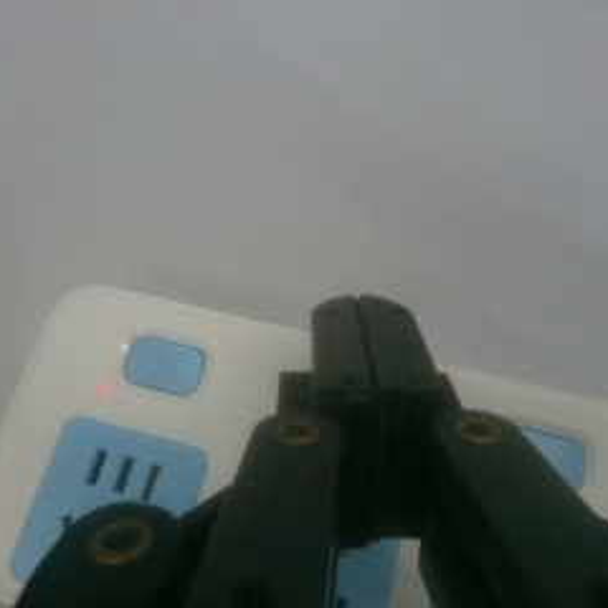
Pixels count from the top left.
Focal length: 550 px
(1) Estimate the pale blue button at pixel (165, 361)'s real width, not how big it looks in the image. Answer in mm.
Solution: Close to 11 millimeters.
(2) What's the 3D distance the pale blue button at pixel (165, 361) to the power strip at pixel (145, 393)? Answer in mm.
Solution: Straight line: 8 millimeters.
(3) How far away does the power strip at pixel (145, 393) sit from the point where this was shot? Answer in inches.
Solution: Depth: 4.8 inches.
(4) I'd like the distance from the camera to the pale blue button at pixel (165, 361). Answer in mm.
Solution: The pale blue button at pixel (165, 361) sits about 125 millimeters away.
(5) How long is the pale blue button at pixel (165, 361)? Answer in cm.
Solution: About 1.8 centimeters, I think.
